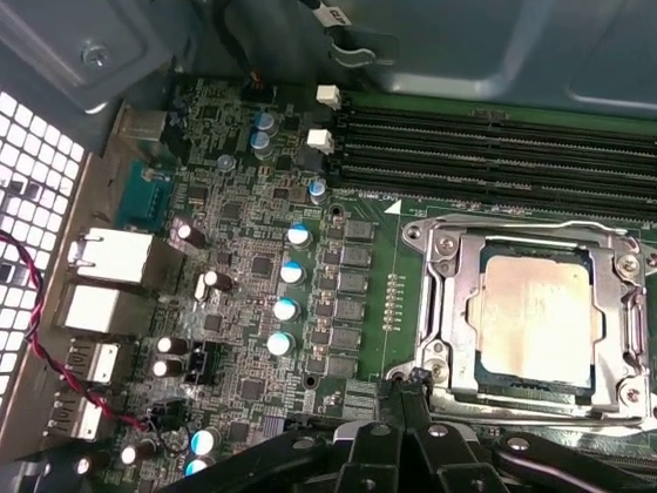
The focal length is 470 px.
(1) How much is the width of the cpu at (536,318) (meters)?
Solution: 0.045 m
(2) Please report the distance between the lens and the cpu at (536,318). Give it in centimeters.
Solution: 16.9 cm
